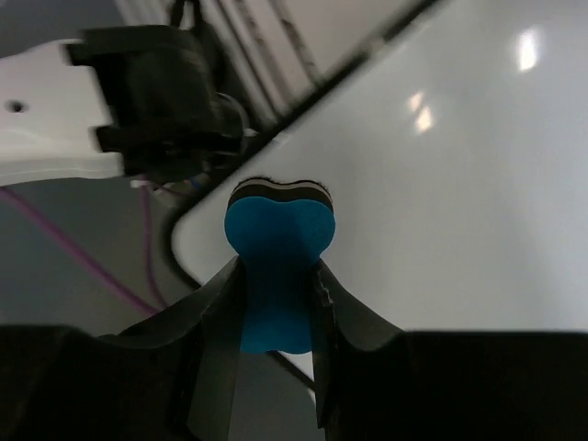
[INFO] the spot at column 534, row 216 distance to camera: 26.0 cm
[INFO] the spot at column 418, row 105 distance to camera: 27.5 cm
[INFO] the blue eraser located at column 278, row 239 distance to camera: 12.5 cm
